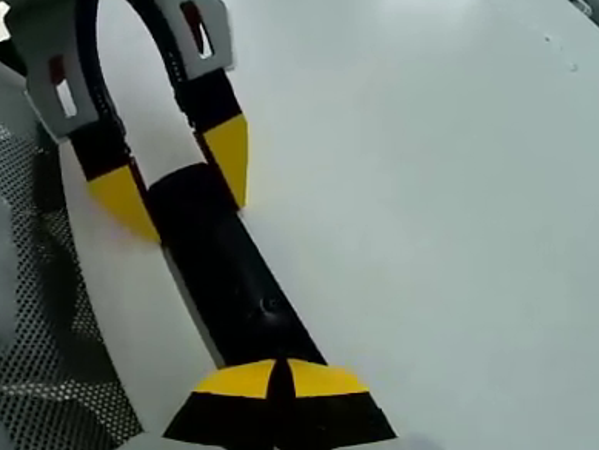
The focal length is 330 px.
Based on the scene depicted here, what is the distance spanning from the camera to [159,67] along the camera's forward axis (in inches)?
8.43

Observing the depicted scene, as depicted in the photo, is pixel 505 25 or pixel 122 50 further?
pixel 505 25

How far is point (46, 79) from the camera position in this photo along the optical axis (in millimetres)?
87

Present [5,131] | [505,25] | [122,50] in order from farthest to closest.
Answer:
[505,25]
[122,50]
[5,131]

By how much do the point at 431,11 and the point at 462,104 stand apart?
159 mm

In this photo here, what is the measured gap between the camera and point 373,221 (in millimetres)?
170

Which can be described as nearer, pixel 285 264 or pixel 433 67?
pixel 285 264

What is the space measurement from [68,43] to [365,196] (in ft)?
0.527

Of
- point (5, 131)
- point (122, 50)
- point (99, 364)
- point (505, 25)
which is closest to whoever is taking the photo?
point (99, 364)

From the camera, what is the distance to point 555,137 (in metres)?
0.217

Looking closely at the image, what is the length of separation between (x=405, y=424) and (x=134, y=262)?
15.7cm

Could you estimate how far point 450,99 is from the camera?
0.218 m

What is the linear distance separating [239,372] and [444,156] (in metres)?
0.174

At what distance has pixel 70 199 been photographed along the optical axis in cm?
16.2

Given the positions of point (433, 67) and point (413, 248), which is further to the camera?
point (433, 67)

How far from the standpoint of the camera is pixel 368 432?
6.4 centimetres

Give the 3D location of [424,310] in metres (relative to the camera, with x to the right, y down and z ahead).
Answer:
(0.063, 0.043, 0.151)

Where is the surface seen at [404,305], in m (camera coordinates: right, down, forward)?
(0.052, 0.040, 0.152)

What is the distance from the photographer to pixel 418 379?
0.137m

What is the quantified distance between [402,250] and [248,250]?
0.079 meters

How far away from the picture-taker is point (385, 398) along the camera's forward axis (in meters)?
0.133

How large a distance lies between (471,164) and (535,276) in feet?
0.278

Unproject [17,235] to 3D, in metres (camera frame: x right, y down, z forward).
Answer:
(-0.176, 0.008, 0.147)
